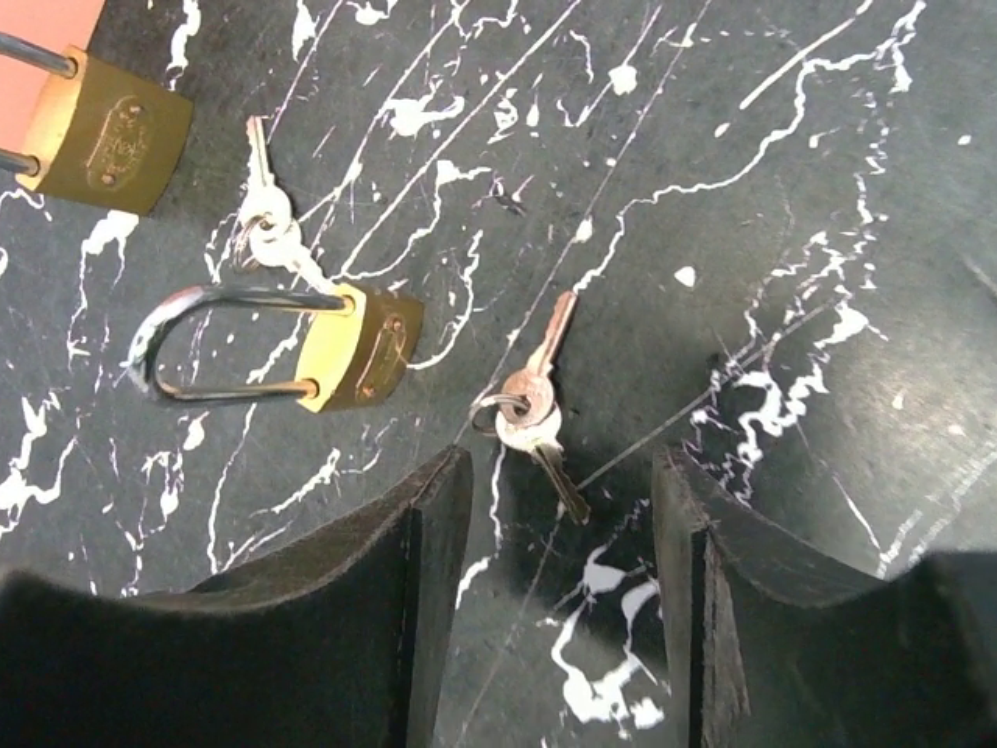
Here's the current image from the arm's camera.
### Should the camera pan right to bring the steel shackle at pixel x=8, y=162 to the centre of the shot?
no

### To crop away whatever lies beyond the steel shackle, on the side opposite the small key at pixel x=531, y=440, which edge of the image would you trim, right or left?
left

### Does a band rising from the image's bottom edge touch the small key at pixel x=531, y=440 before it touches the steel shackle?
yes

### Taking image rows numbered from the top, is the row of the steel shackle minus the row of the small key at pixel x=531, y=440 positive or negative?
negative

